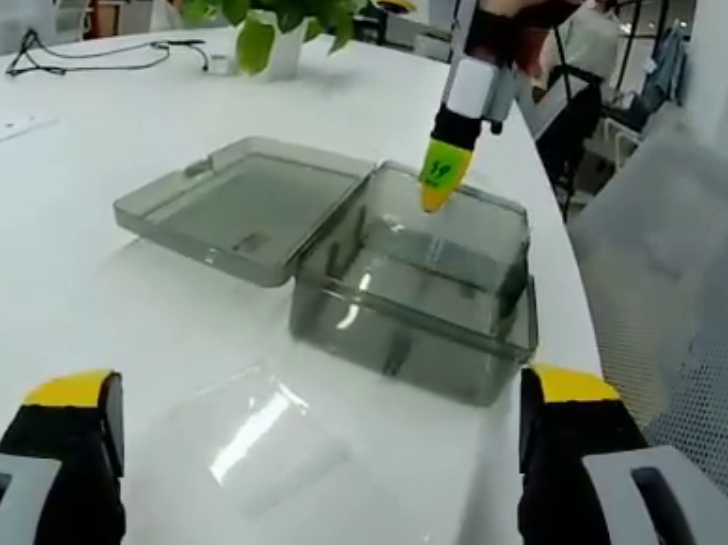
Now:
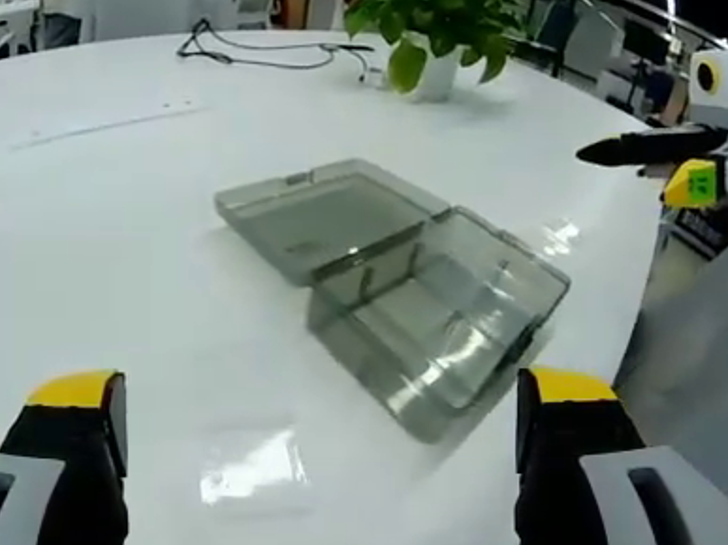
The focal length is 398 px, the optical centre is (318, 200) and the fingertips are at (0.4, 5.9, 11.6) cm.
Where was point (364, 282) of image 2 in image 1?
[331, 260]
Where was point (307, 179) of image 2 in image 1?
[207, 168]
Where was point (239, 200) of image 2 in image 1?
[144, 204]
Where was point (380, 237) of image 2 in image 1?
[332, 209]
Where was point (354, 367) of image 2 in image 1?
[375, 353]
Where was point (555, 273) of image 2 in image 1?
[507, 204]
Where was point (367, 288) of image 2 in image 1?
[335, 265]
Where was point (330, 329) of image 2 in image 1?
[323, 316]
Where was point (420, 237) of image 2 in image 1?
[363, 201]
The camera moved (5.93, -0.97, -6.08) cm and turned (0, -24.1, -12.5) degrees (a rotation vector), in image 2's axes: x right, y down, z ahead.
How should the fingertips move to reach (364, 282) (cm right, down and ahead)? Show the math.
Same point in image 1: (331, 260)
Lens distortion: small
Corrected for the turn = (331, 260) rotated by (0, 24.1, 12.5) degrees = (495, 287)
Shift in x = 495 - 364 = 131 px
Pixels from centre = 495 - 318 = 177 px
Depth = (focal length × move right - pixels from centre × move ahead) / shift = (398 × 5.93 - 177 × (-6.08)) / 131 = (2360.14 - (-1076.16)) / 131 = 3436.3 / 131 = 26.2 cm
Right of the camera = (x - centre x) × depth / focal length = (364 - 318) × 26.2 / 398 = 3.0 cm
Down from the camera = (y - centre y) × depth / focal length = (282 - 200) × 26.2 / 398 = 5.4 cm
From the fingertips = (right, down, depth) - fingertips = (3.0, 5.4, 26.2) - (0.4, 5.9, 11.6) = (2.6, -0.5, 14.6) cm
If I closed now, would that point be between the fingertips? no
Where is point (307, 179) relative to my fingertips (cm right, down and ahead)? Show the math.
Same point in image 1: (207, 168)
Lens distortion: small
Corrected for the turn = (207, 168) rotated by (0, 24.1, 12.5) degrees = (386, 164)
Shift in x = 386 - 307 = 79 px
Pixels from centre = 386 - 318 = 68 px
Depth = (focal length × move right - pixels from centre × move ahead) / shift = (398 × 5.93 - 68 × (-6.08)) / 79 = (2360.14 - (-413.44)) / 79 = 2773.58 / 79 = 35.1 cm
Right of the camera = (x - centre x) × depth / focal length = (307 - 318) × 35.1 / 398 = -1.0 cm
Down from the camera = (y - centre y) × depth / focal length = (179 - 200) × 35.1 / 398 = -1.9 cm
From the fingertips = (right, down, depth) - fingertips = (-1.0, -1.9, 35.1) - (0.4, 5.9, 11.6) = (-1.4, -7.8, 23.5) cm
If I closed now, would that point be between the fingertips? no
